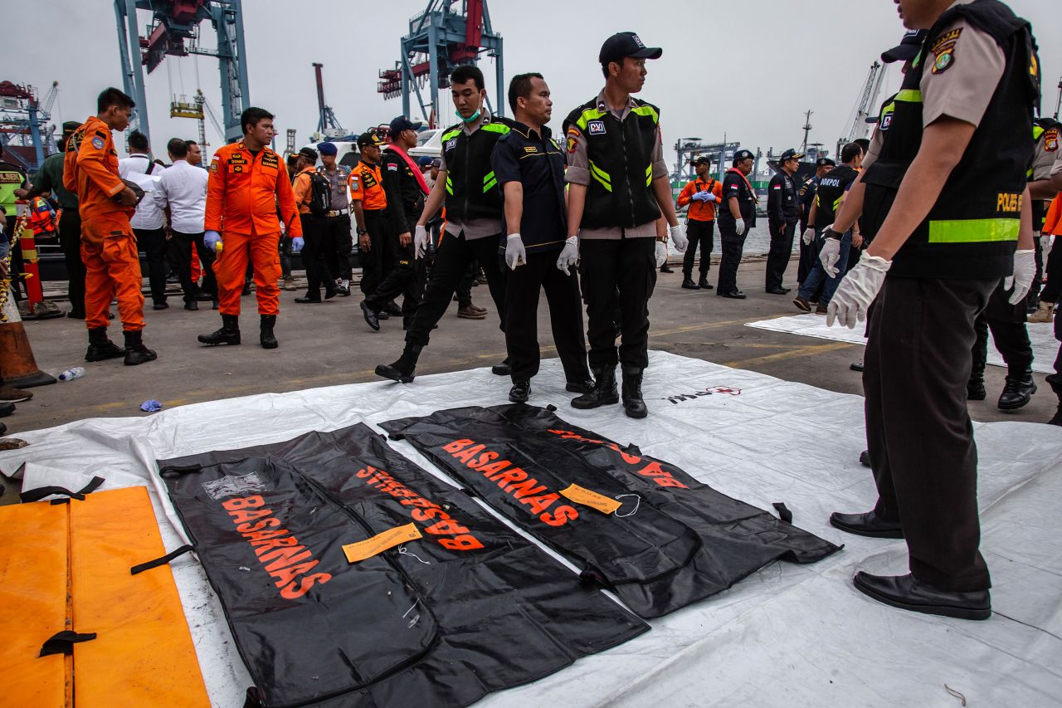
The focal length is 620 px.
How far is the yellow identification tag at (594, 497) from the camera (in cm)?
236.5
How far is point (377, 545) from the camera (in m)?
2.029
